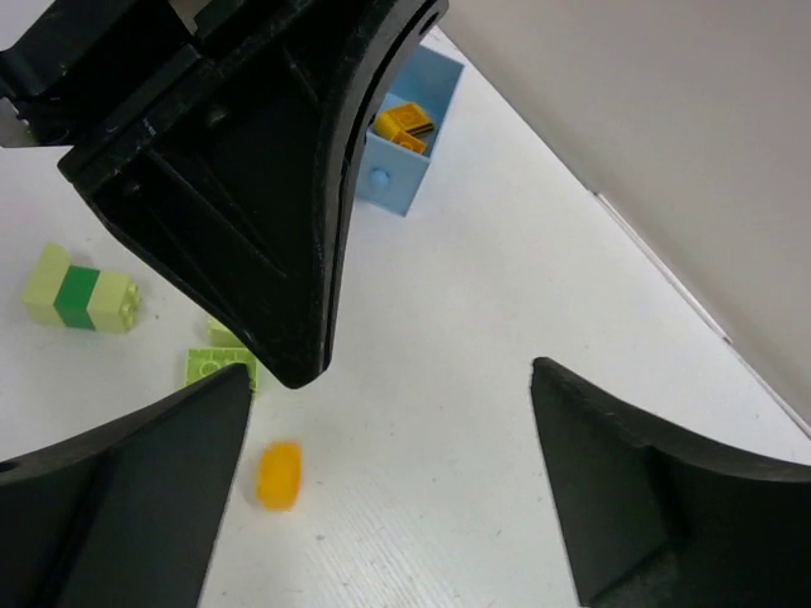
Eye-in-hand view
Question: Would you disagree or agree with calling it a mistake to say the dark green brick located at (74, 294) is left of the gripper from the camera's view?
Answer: Disagree

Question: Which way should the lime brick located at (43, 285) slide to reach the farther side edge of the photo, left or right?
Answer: Right

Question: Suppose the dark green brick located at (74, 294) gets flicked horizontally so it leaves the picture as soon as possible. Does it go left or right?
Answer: Left

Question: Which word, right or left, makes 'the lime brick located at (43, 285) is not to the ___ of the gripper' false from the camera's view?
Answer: Left

